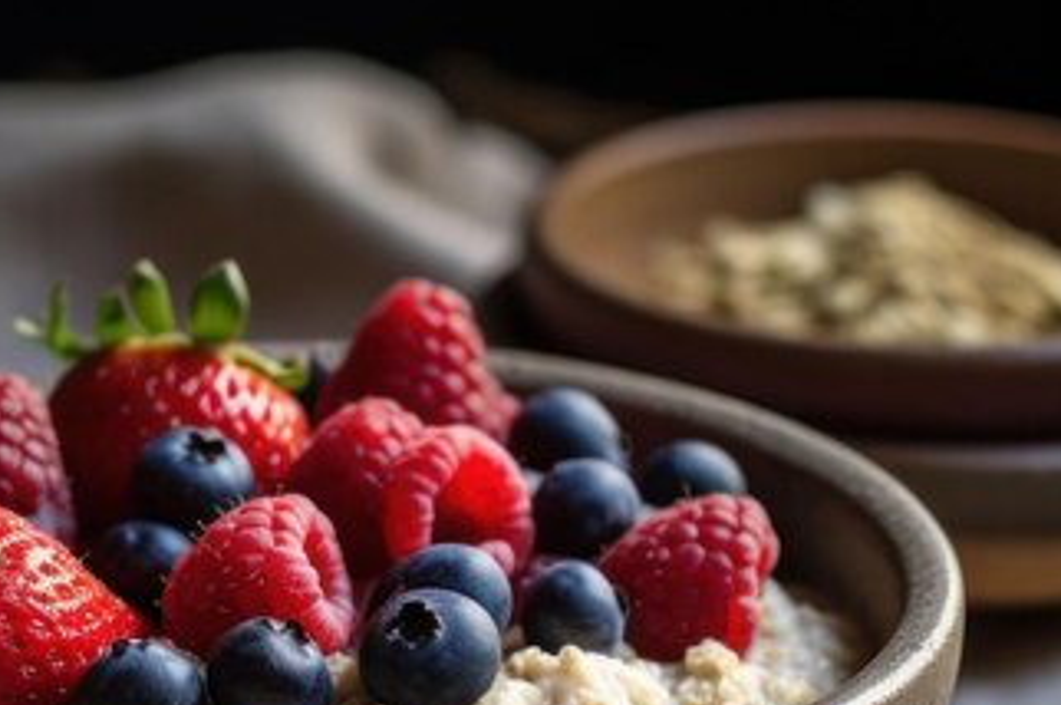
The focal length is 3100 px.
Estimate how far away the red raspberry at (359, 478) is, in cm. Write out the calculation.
Edges: (400, 405), (352, 577)
Actual span ~ 2.2 cm
Span in pixels = sqrt((400 - 352)**2 + (577 - 405)**2) = 179 px
Distance from the camera = focal length * actual span / span in pixels = 3100 * 2.2 / 179 = 38.1 cm
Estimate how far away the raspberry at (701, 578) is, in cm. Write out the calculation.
Edges: (600, 562), (778, 562)
Actual span ~ 2.2 cm
Span in pixels = 778 - 600 = 178 px
Distance from the camera = focal length * actual span / span in pixels = 3100 * 2.2 / 178 = 38.3 cm
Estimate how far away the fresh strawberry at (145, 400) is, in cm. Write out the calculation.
Edges: (56, 290), (126, 514)
Actual span ~ 3.1 cm
Span in pixels = sqrt((126 - 56)**2 + (514 - 290)**2) = 235 px
Distance from the camera = focal length * actual span / span in pixels = 3100 * 3.1 / 235 = 40.9 cm
